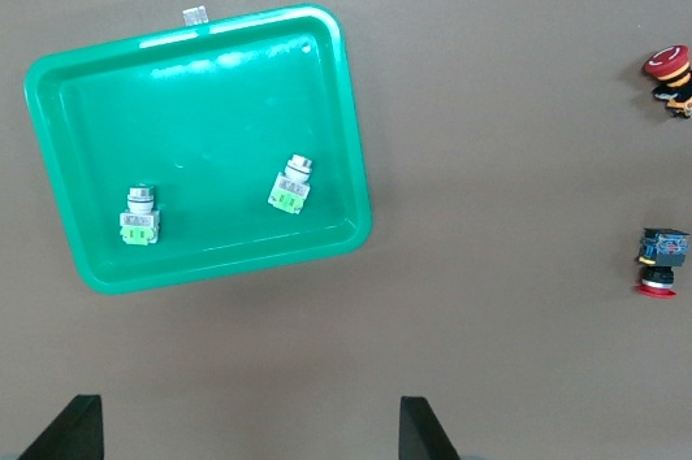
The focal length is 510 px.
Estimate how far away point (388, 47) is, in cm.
53.6
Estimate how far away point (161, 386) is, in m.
0.63
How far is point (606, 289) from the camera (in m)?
0.60
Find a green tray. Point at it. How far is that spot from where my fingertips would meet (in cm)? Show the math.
Where the fingertips would meet: pixel (253, 407), depth ~ 16.4 cm
Green tray: pixel (195, 111), depth ~ 54.8 cm
Ahead = object depth - fingertip depth = 54.8 - 16.4 = 38.4 cm
Right of the fingertips ~ -8.7 cm
Down from the fingertips ~ -17.8 cm
Distance = sqrt(ahead**2 + right**2 + down**2) = sqrt(38.4**2 + (-8.7)**2 + (-17.8)**2) = 43.2 cm
